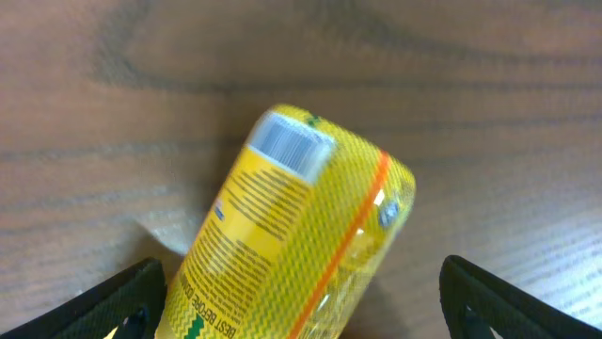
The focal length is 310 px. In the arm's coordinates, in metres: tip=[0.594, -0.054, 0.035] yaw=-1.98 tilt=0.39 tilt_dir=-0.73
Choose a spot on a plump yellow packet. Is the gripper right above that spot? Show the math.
Plump yellow packet: at (301, 217)
Where the gripper would land: (297, 280)
Gap right in the image ≈ -0.001 m
Gap up in the image ≈ 0.023 m
Image right, in the arm's axes = (cos(yaw), sin(yaw)) = (cos(-1.98), sin(-1.98)) = (-0.398, -0.917)
Image up, in the arm's axes = (-sin(yaw), cos(yaw)) = (0.917, -0.398)
Move = gap right · image right + gap up · image up = -0.001 · (-0.398, -0.917) + 0.023 · (0.917, -0.398) = (0.021, -0.008) m
Goal = tip + move = (0.594, -0.054) + (0.021, -0.008) = (0.615, -0.062) m
Distance to move = √(0.021² + (-0.008)²) = 0.022 m
Lined up (within 0.02 m)? 0.022 ≥ 0.02, so no
